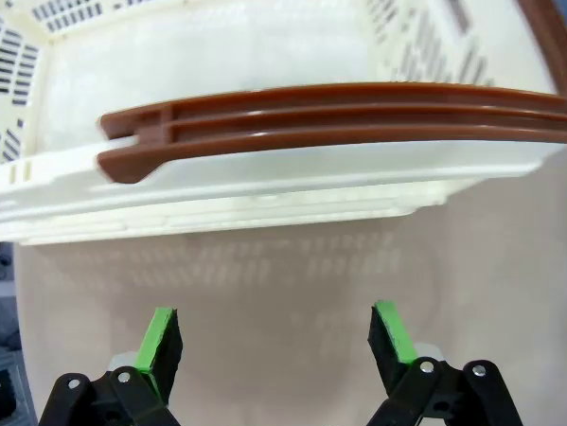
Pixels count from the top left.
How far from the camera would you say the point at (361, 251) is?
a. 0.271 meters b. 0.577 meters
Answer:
a
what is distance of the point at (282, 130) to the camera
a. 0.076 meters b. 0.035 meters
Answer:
a
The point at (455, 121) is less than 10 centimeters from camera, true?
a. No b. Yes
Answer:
b
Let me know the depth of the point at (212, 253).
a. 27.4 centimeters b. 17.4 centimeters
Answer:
a
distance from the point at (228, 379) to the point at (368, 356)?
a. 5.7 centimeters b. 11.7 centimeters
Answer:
b
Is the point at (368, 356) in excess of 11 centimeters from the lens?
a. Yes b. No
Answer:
a
